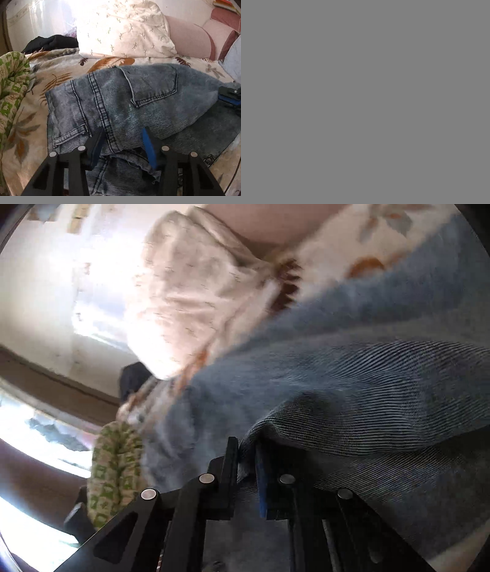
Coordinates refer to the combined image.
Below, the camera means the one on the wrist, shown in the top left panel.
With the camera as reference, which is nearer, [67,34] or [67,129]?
[67,129]

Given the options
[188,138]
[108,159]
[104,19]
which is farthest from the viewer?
[104,19]

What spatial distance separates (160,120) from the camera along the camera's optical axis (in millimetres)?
125

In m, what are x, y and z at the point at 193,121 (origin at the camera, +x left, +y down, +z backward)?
(-0.128, 0.039, -0.138)

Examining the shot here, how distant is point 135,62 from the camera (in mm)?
317

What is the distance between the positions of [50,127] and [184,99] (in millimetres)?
244

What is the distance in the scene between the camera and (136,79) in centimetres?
15.5

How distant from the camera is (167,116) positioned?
13.0cm

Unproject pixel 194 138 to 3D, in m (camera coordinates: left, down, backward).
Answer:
(-0.126, 0.067, -0.126)

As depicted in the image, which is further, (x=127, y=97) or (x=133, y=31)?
(x=133, y=31)

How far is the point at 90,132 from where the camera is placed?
0.378 feet

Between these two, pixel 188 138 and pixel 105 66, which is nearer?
pixel 188 138

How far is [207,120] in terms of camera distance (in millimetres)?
143

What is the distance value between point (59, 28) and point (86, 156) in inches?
33.44

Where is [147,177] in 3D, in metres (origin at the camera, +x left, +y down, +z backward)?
(-0.031, 0.093, -0.087)

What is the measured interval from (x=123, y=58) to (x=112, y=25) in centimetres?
13.1

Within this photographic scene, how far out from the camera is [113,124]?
0.392 ft

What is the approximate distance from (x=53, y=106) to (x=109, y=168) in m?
0.14

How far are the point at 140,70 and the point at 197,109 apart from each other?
12.7 centimetres

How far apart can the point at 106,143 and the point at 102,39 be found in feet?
1.05

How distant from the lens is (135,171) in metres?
0.09

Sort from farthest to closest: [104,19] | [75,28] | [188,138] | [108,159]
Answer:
[75,28], [104,19], [188,138], [108,159]

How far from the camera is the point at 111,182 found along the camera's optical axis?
0.07m
